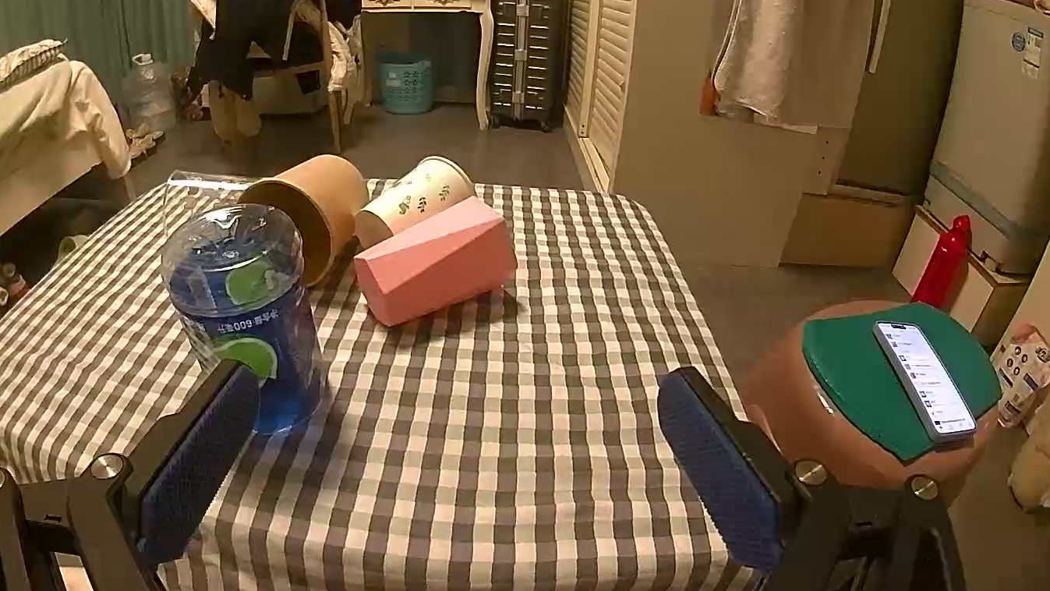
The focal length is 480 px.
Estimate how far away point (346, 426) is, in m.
0.24
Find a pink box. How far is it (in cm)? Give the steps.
Pixel: (454, 257)
Edge pixels: (417, 224), (456, 302)
Size in the image = sqrt((456 - 417)^2 + (302 - 224)^2) = 87 px
Actual size: about 5.7 cm
Depth = focal length * actual size / size in the image = 480 * 5.7 / 87 = 31.4 cm
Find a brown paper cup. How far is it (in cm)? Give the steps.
Pixel: (319, 191)
Edge pixels: (287, 170), (345, 244)
Size in the image = sqrt((345 - 287)^2 + (244 - 170)^2) = 94 px
Actual size: about 6.9 cm
Depth = focal length * actual size / size in the image = 480 * 6.9 / 94 = 35.2 cm
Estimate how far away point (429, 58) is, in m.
2.46
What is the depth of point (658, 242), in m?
0.41
